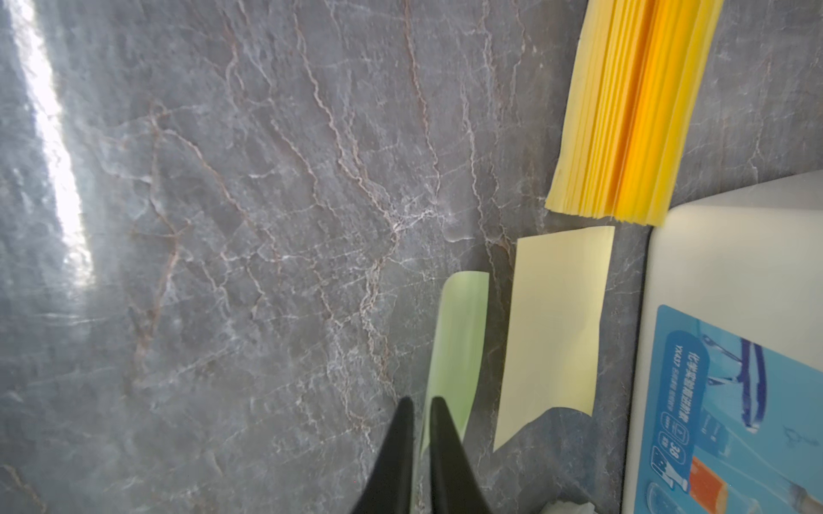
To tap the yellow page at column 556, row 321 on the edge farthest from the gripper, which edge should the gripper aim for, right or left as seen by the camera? Right.
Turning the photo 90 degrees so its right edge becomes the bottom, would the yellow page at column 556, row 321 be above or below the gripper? Below.
